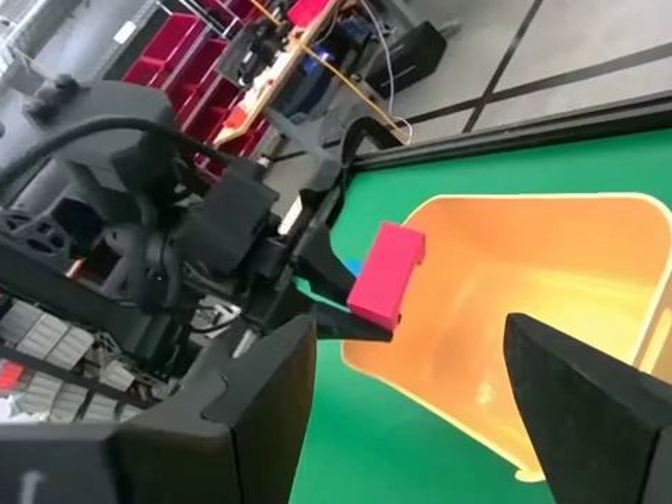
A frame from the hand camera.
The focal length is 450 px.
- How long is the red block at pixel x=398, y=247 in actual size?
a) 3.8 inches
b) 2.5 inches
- b) 2.5 inches
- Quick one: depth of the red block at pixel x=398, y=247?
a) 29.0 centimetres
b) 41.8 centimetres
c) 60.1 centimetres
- a) 29.0 centimetres
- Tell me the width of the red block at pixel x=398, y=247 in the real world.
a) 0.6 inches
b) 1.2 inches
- b) 1.2 inches
